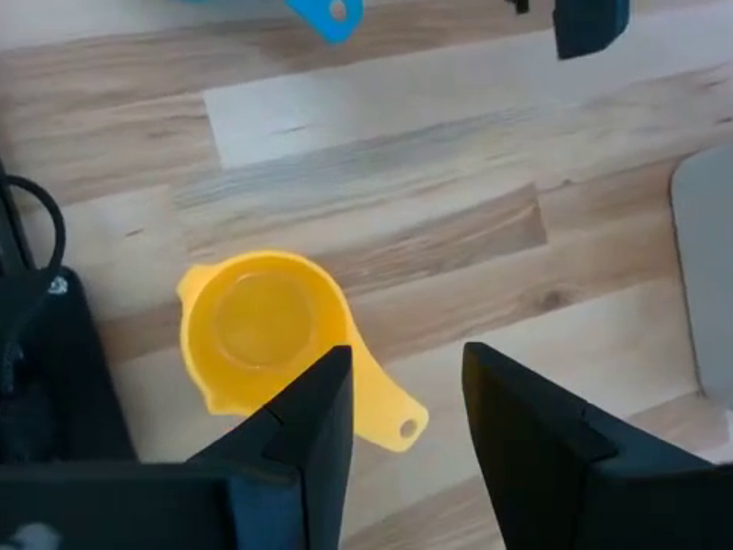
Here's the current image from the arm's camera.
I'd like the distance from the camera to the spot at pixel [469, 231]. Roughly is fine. Around 31 cm.
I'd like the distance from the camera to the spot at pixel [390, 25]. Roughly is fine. Around 29 cm.
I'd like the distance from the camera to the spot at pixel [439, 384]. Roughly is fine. Around 31 cm.
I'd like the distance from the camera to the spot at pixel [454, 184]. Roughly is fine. Around 30 cm.
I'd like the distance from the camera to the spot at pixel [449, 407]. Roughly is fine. Around 31 cm.
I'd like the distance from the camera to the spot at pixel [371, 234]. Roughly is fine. Around 29 cm.
